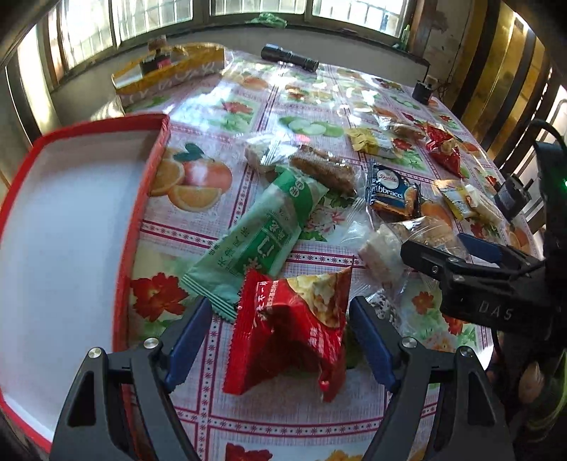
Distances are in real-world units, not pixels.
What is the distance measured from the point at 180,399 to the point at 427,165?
36.6 cm

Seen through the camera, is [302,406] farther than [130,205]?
No

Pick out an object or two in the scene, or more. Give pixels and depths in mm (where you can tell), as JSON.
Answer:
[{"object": "red triangular snack packet", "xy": [291, 333], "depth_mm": 88}, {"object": "green-and-white wrapper", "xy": [262, 234], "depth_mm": 145}, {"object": "red-rimmed white tray", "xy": [63, 220]}]

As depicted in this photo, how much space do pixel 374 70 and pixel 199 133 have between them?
4.180 feet

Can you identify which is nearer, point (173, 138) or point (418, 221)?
point (418, 221)

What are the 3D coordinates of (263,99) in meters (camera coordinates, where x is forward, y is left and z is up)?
(0.278, 0.026, 0.210)

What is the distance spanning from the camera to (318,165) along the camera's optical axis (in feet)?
0.589

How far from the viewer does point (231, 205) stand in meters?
0.173

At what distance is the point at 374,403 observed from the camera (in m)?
0.104

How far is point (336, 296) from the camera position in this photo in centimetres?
10.4

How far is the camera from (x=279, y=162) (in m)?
0.179

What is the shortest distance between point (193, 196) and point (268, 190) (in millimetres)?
63

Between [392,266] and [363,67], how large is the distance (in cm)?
131.2

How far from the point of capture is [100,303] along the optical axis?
10.1 cm

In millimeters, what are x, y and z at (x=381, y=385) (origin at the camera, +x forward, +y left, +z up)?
(111, -67, -98)

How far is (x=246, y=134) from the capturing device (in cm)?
22.4

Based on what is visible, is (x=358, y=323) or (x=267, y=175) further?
(x=267, y=175)

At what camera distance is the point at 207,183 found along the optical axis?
176 mm
